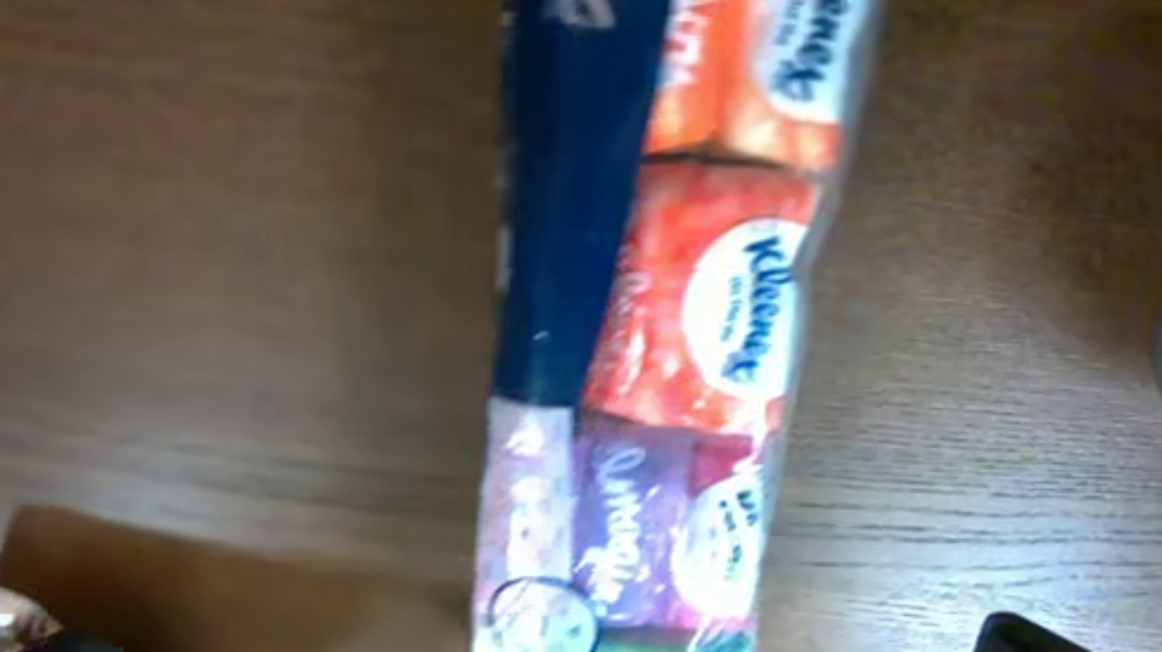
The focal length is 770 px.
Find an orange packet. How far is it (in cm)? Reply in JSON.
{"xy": [786, 103], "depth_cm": 14.0}
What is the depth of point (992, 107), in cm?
19.6
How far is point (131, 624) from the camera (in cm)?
25.0
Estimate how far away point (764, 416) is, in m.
0.162
